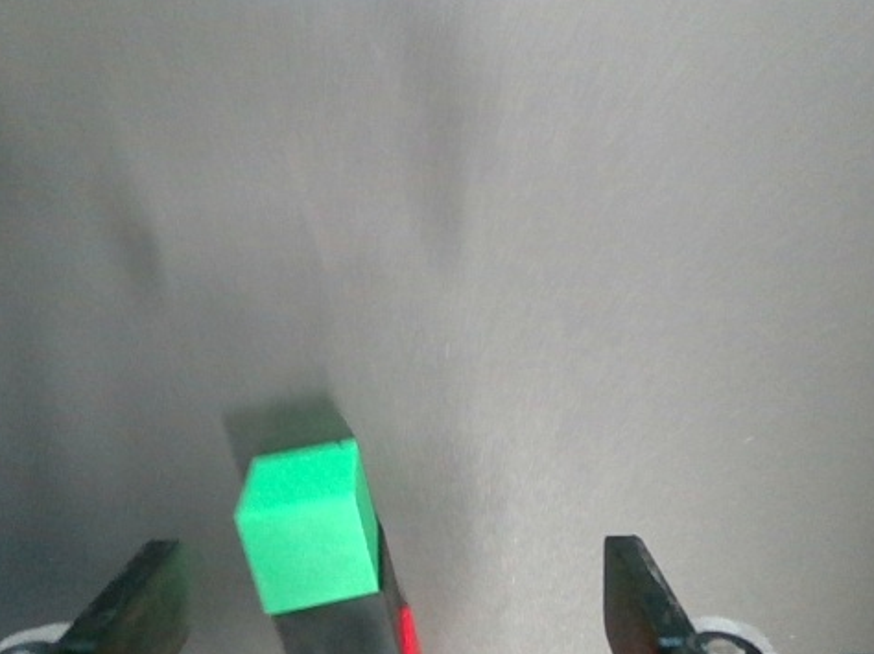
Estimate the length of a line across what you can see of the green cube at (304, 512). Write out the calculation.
Real size ≈ 5.0 cm
Opposite edges: (291, 451), (325, 603)
Size in pixels = √((325 - 291)² + (603 - 451)²) = 156 px
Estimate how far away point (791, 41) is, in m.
0.221
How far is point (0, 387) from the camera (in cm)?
22.8
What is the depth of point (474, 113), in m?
0.218
